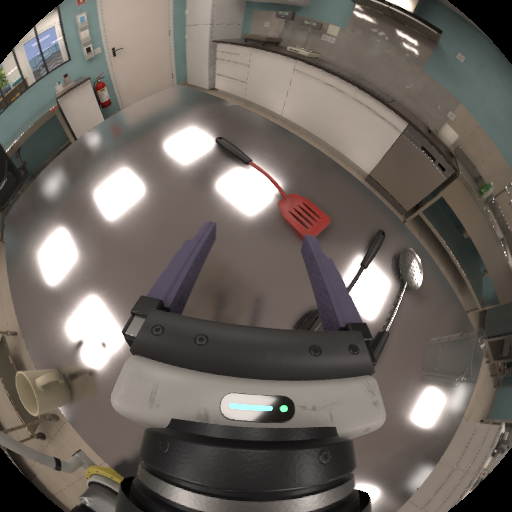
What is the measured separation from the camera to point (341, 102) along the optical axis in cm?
127.8

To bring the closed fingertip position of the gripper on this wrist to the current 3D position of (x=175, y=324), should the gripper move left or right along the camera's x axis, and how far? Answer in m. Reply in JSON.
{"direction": "left", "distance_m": 0.030}

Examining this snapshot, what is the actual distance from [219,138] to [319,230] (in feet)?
1.05

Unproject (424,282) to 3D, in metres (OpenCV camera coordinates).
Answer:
(0.432, 0.068, 0.357)

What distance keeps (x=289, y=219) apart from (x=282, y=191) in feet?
0.20

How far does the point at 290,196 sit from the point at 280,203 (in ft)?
0.10

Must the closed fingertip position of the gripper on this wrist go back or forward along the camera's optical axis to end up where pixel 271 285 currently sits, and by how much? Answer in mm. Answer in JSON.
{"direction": "forward", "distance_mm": 138}

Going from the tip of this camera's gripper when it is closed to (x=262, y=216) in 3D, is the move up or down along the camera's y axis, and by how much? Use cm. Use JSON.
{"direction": "up", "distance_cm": 5.5}

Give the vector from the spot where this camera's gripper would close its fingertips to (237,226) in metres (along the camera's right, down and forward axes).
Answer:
(-0.036, -0.035, 0.166)

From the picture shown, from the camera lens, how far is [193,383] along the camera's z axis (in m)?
0.04

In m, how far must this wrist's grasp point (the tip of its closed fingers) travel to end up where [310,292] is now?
0.18

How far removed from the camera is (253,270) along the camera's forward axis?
310 millimetres

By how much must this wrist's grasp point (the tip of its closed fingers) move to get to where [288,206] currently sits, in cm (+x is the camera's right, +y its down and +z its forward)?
(5.9, -7.8, 19.2)

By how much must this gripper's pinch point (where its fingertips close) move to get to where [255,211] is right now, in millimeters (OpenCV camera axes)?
(-4, -65, 182)

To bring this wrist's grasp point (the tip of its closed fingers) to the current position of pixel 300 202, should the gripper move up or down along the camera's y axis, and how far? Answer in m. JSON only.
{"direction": "up", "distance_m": 0.089}

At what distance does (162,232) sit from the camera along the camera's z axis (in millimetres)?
311

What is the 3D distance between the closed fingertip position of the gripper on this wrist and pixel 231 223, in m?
0.18

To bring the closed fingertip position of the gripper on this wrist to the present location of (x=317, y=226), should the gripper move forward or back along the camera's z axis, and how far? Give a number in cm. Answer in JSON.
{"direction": "forward", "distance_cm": 17.8}

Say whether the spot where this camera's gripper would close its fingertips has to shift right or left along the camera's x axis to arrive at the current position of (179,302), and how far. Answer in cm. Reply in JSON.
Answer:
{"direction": "left", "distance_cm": 4.1}

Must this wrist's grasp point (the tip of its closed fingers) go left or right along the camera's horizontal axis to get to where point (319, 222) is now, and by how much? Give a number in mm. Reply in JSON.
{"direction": "right", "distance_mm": 118}
